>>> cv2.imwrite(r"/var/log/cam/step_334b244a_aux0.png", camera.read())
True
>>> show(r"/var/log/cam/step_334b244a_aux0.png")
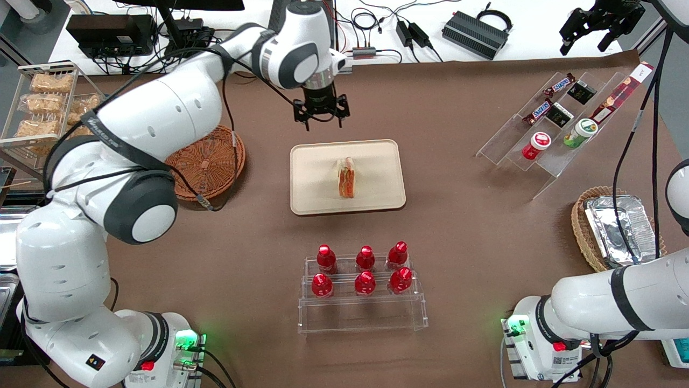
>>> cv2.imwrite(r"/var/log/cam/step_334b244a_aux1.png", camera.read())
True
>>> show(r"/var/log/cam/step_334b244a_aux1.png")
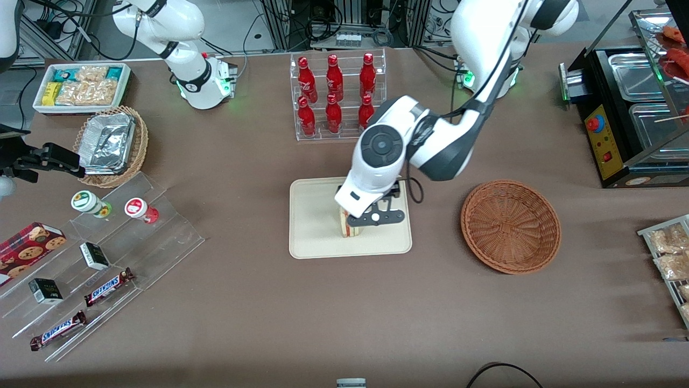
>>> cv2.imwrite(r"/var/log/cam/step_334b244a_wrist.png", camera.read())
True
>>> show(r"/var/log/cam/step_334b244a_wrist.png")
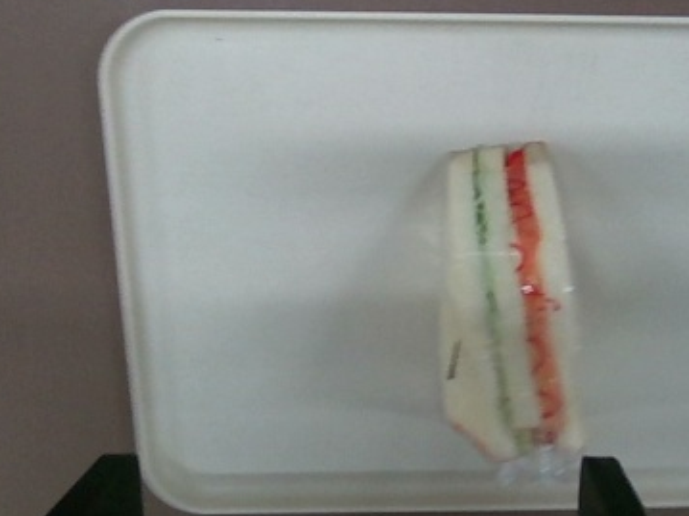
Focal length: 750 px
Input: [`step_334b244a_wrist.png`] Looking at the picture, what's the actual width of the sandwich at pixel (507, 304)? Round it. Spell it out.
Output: six centimetres
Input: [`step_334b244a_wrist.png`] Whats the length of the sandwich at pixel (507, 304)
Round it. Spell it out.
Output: fifteen centimetres
